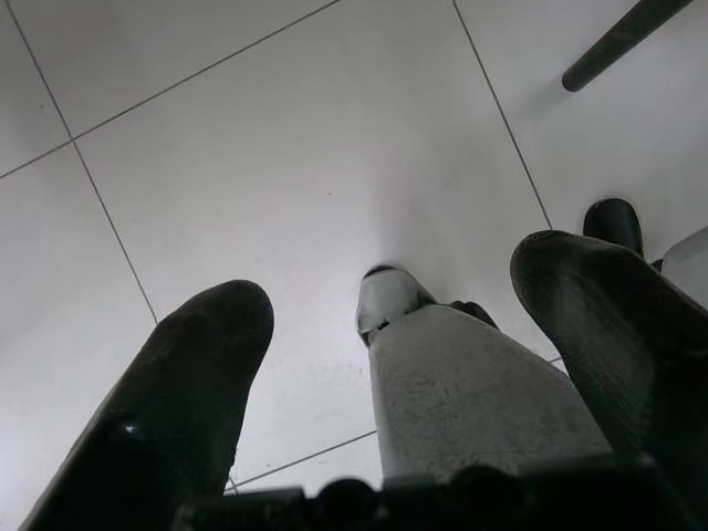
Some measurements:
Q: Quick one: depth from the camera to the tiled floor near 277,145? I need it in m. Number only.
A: 0.614
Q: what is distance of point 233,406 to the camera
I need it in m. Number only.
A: 0.081
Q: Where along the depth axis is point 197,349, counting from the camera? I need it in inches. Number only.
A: 2.8
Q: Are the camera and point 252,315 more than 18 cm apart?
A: no
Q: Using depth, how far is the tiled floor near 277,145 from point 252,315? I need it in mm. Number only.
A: 556
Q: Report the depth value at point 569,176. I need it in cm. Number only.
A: 59.5
